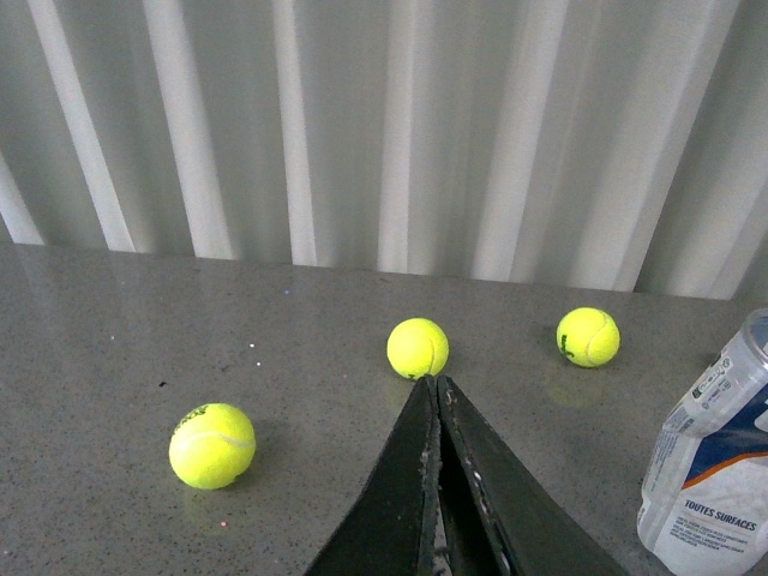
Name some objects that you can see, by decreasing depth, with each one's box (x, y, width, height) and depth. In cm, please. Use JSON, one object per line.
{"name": "yellow tennis ball", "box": [557, 307, 63, 60], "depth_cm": 55.2}
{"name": "yellow tennis ball", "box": [386, 318, 63, 61], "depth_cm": 51.4}
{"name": "yellow tennis ball", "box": [169, 403, 88, 87], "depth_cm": 38.5}

